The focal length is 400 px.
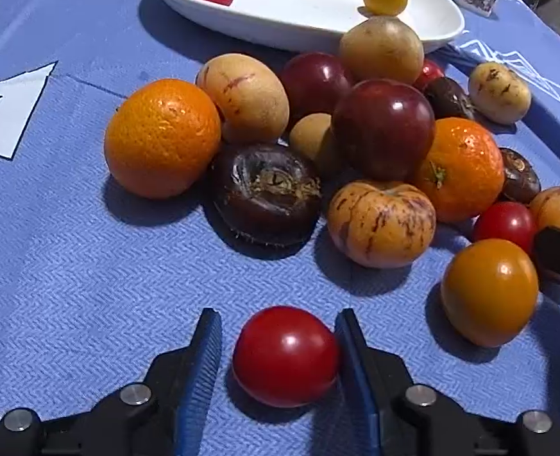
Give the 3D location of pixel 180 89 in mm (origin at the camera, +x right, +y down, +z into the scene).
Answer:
(-37, -51, 137)

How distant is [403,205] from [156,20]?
0.232 metres

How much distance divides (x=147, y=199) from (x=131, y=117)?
0.128 feet

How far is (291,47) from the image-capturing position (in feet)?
0.698

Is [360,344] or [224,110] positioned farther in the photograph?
[224,110]

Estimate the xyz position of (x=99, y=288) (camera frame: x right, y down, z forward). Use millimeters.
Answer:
(-65, 22, 130)

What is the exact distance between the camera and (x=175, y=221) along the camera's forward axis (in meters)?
0.152

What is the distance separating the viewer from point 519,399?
0.400ft

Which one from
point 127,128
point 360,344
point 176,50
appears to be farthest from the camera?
point 176,50

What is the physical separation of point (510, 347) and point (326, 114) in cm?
12.8

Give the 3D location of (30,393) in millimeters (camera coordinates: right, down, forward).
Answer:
(-82, 55, 103)

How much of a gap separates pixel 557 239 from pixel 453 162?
0.054 meters

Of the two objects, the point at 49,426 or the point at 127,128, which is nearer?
the point at 49,426

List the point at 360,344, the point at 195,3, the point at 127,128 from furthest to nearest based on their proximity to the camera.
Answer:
1. the point at 195,3
2. the point at 127,128
3. the point at 360,344

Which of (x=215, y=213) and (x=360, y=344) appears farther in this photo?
(x=215, y=213)

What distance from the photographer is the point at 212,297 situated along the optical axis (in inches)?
5.31

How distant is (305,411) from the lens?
11.5cm

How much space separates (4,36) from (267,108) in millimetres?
249

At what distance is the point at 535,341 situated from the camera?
138 millimetres

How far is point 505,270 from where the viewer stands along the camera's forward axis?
11.8 centimetres

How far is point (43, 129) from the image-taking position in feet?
0.567

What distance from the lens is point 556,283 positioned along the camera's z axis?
15.3cm
